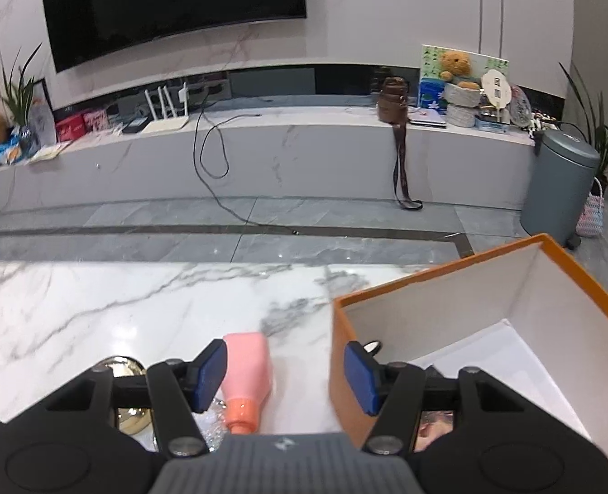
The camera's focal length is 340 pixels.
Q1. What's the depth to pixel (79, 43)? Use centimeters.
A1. 110.7 centimeters.

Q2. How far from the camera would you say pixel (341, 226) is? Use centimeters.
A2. 119.1 centimeters.

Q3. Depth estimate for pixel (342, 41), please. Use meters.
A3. 1.180 meters.

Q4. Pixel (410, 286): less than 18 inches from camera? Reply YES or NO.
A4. YES.

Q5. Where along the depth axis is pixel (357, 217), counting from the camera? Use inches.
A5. 48.3 inches.

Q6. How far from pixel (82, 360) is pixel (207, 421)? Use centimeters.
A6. 17.5 centimeters.

